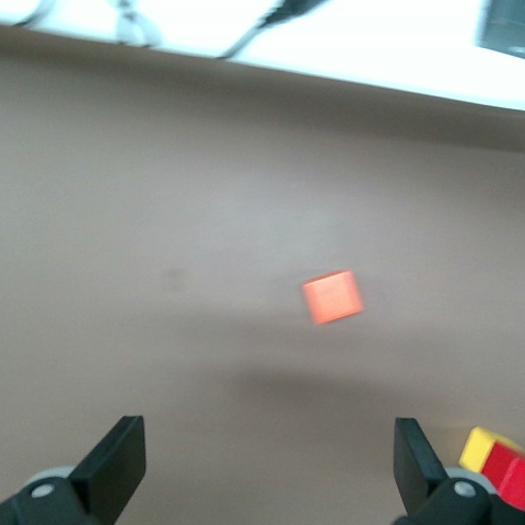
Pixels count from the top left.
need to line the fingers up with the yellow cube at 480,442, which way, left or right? right
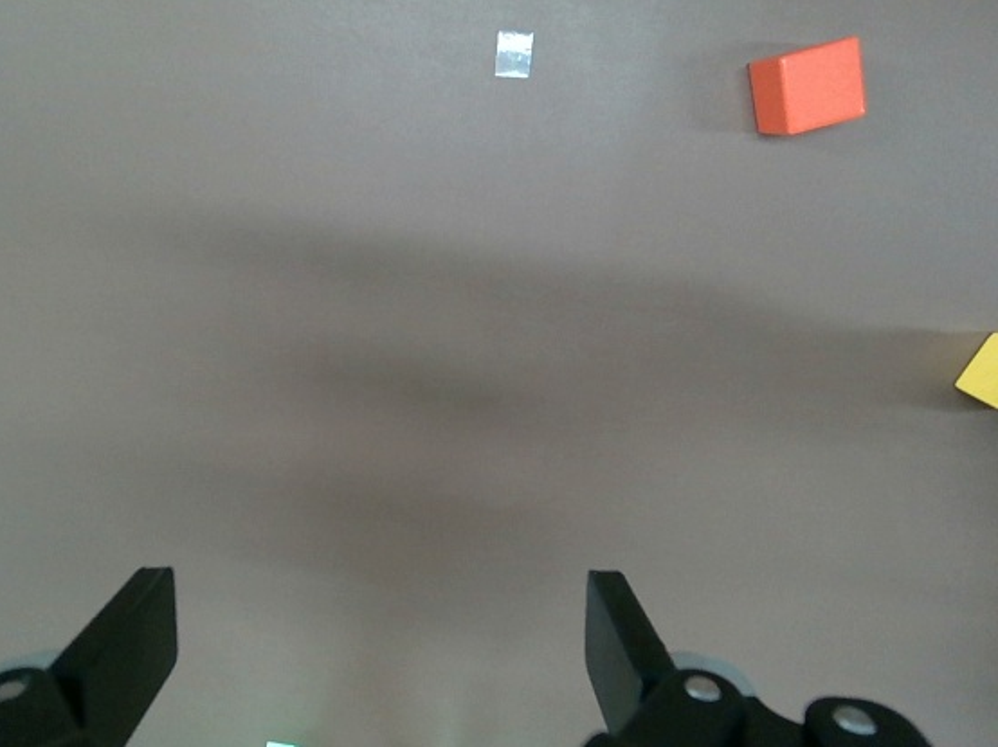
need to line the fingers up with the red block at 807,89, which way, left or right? right
